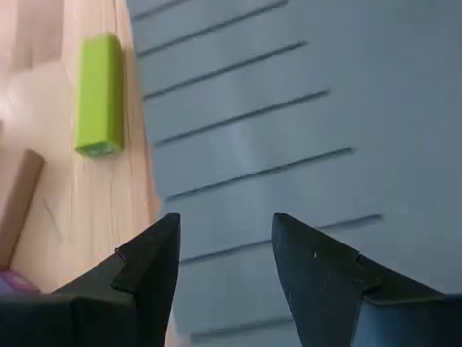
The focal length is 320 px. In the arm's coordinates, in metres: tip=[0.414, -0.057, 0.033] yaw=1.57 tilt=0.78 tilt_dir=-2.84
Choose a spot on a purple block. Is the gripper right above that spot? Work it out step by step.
Purple block: at (8, 282)
Going straight down, the gripper lands at: (243, 247)
Gap right in the image ~ -0.123 m
Gap up in the image ~ -0.015 m
Image right, in the arm's axes = (cos(yaw), sin(yaw)) = (cos(1.57), sin(1.57)) = (0.001, 1.000)
Image up, in the arm's axes = (-sin(yaw), cos(yaw)) = (-1.000, 0.001)
Move = gap right * image right + gap up * image up = -0.123 * (0.001, 1.000) + (-0.015) * (-1.000, 0.001) = (0.015, -0.123) m
Target = tip + move = (0.414, -0.057) + (0.015, -0.123) = (0.429, -0.180) m
Length of the move = sqrt(0.015**2 + (-0.123)**2) = 0.124 m
Lined up (within 0.02 m)? 0.124 >= 0.02, so no
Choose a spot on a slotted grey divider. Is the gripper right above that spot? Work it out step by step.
Slotted grey divider: at (325, 97)
Going straight down, the gripper lands at: (243, 247)
Gap right in the image ~ 0.047 m
Gap up in the image ~ 0.074 m
Image right, in the arm's axes = (cos(yaw), sin(yaw)) = (cos(1.57), sin(1.57)) = (0.001, 1.000)
Image up, in the arm's axes = (-sin(yaw), cos(yaw)) = (-1.000, 0.001)
Move = gap right * image right + gap up * image up = 0.047 * (0.001, 1.000) + 0.074 * (-1.000, 0.001) = (-0.074, 0.047) m
Target = tip + move = (0.414, -0.057) + (-0.074, 0.047) = (0.340, -0.010) m
Length of the move = sqrt((-0.074)**2 + 0.047**2) = 0.088 m
Lined up (within 0.02 m)? 0.088 >= 0.02, so no
